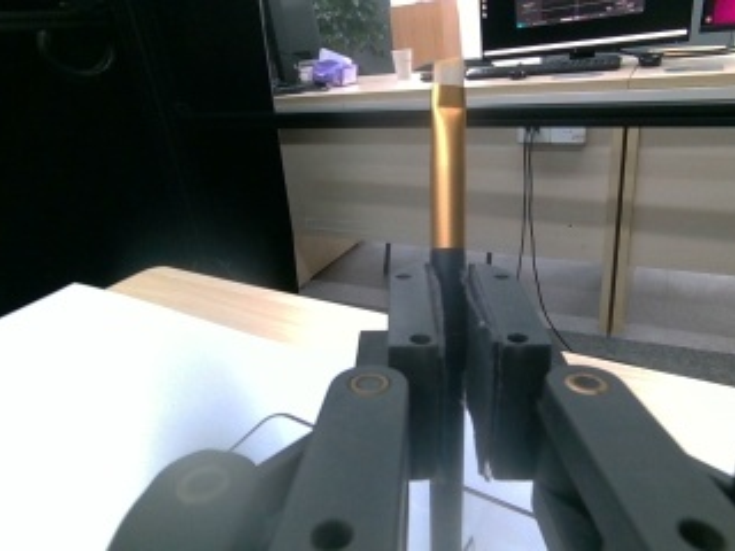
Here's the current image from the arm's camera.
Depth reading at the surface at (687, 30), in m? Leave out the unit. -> 1.295
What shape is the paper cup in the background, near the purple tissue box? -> A tapered cylinder
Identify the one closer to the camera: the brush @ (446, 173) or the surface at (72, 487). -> brush @ (446, 173)
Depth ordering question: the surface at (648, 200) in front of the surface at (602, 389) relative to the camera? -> nope
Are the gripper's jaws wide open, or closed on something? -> Closed on something
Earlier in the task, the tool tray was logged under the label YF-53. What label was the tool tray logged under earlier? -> YF-53
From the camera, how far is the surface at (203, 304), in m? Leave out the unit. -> 0.566
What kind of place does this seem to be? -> An office or lab with desks
